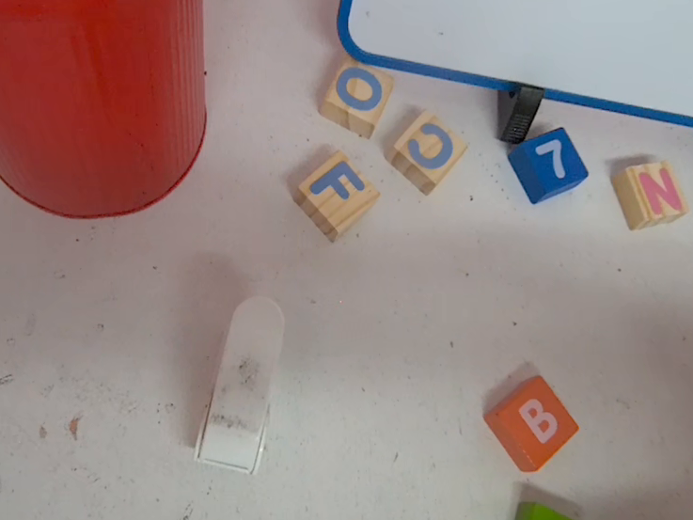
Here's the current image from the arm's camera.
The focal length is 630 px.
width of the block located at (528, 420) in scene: 3.3 cm
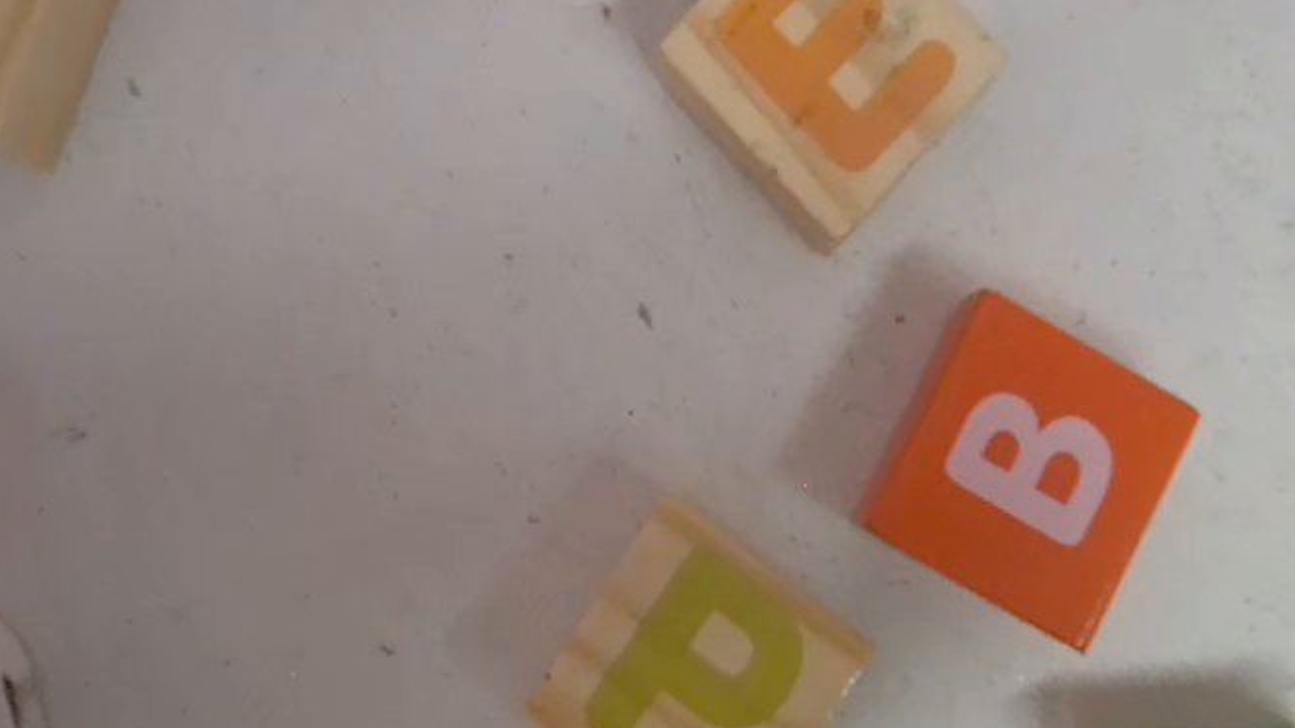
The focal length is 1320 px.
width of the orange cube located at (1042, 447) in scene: 3.0 cm
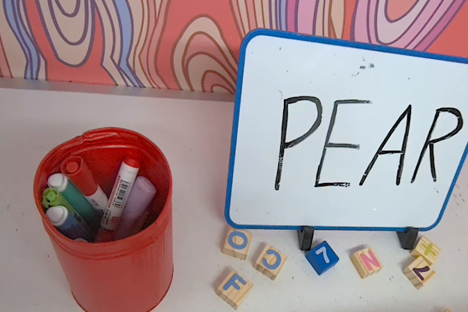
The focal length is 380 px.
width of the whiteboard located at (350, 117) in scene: 20.6 cm
